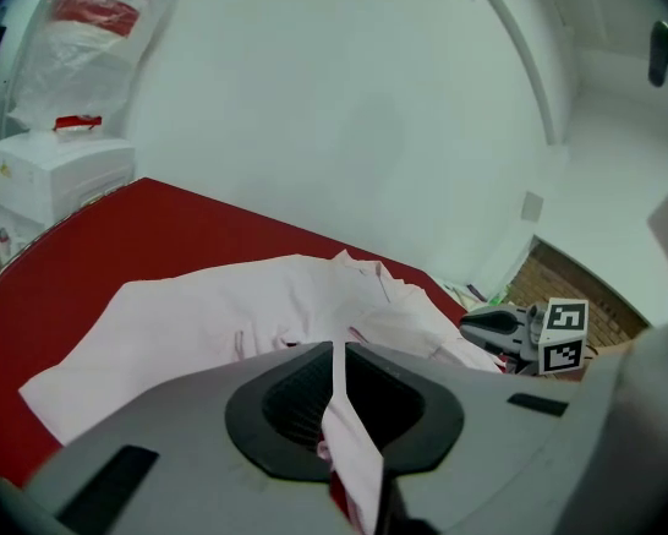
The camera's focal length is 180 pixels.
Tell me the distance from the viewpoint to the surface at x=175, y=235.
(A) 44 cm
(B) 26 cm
(B) 26 cm
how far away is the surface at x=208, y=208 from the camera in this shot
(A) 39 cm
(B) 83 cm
(A) 39 cm
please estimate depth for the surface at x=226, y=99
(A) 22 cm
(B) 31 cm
(B) 31 cm
